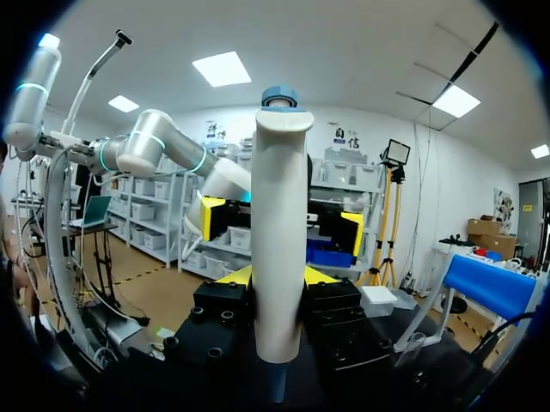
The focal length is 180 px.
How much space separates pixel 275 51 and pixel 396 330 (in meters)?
2.240

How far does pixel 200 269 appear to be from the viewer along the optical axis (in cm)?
207.9

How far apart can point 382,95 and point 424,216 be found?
1805 mm

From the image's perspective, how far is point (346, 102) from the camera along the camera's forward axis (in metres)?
2.174

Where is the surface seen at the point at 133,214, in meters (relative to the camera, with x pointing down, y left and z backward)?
(0.232, 2.473, -2.357)

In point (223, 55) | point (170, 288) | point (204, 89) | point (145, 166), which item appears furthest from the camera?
point (204, 89)

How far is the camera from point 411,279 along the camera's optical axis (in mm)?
1950

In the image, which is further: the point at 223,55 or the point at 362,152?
the point at 362,152

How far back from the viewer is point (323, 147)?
2.352 m

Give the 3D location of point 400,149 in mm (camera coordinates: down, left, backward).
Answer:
(-495, -1180, -1430)

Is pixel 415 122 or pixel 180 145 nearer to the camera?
pixel 180 145

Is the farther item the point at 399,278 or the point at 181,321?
the point at 399,278

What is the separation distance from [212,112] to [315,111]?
1728 millimetres

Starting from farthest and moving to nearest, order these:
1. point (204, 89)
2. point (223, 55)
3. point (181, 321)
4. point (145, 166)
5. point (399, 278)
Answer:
1. point (204, 89)
2. point (399, 278)
3. point (223, 55)
4. point (181, 321)
5. point (145, 166)

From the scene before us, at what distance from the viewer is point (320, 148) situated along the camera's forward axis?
2357 mm

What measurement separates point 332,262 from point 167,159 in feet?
8.358

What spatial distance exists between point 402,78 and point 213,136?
281.7 cm

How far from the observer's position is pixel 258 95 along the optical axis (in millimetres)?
2347

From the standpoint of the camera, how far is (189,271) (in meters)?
2.185

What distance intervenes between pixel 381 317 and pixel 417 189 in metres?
2.378

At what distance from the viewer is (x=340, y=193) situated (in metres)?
2.140

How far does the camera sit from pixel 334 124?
2.336m

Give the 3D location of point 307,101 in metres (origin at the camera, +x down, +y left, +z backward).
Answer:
(-1.452, -0.417, -2.361)
